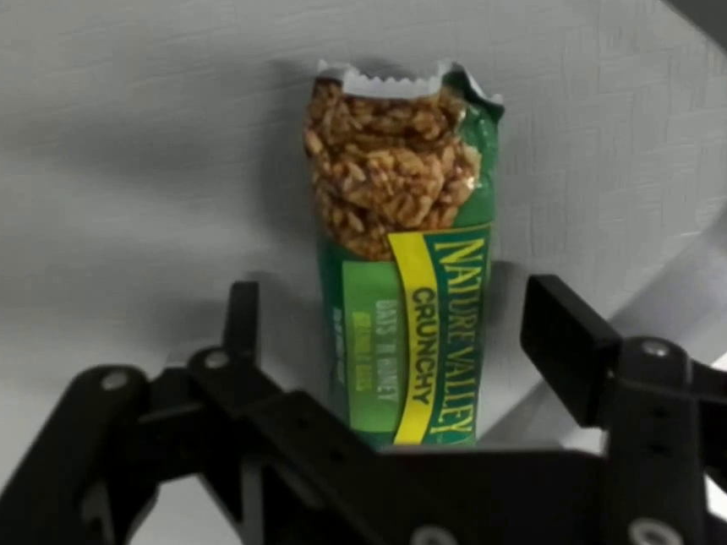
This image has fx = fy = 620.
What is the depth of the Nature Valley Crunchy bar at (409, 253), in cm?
14.8
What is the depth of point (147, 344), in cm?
19.0
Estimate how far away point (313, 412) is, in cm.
9.5
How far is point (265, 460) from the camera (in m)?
0.09
